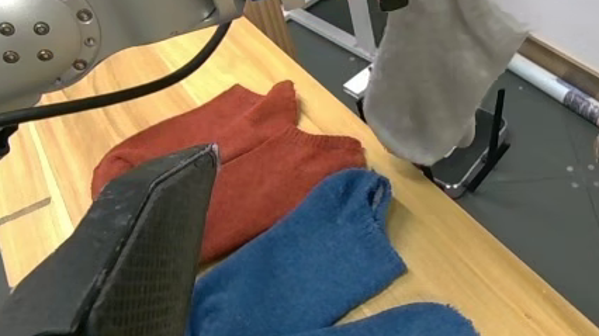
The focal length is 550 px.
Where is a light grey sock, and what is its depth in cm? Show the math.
Position in the image: (445, 47)
Edges: (380, 44), (507, 64)
Size in the image = sqrt((507 - 380)**2 + (64 - 44)**2) = 129 px
Real size ~ 8.1 cm
Distance from the camera = focal length * real size / size in the image = 550 * 8.1 / 129 = 34.5 cm
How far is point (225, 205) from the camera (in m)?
0.42
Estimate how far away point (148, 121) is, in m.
0.52
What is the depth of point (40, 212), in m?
0.45
